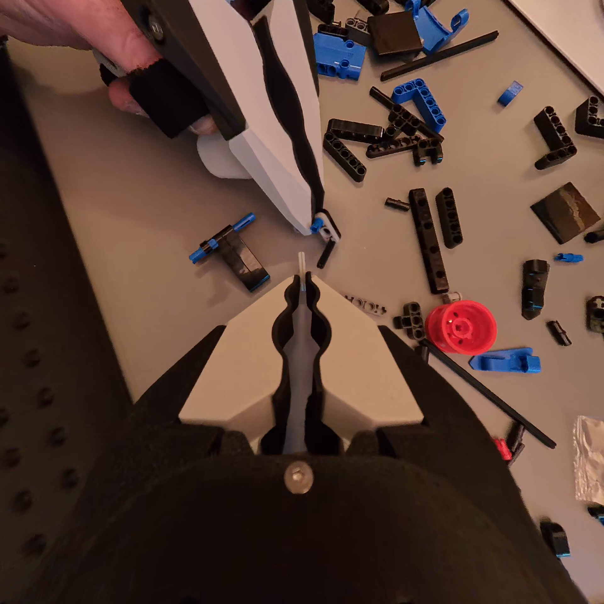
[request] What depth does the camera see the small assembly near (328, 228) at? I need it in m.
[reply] around 0.153 m
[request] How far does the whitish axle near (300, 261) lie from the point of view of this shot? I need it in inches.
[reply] around 6.0 in
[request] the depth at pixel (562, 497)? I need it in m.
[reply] around 0.147 m
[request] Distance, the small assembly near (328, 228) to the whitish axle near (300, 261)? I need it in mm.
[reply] around 26 mm
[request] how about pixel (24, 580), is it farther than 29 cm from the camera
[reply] nope
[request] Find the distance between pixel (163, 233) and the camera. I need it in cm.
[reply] around 16.7 cm
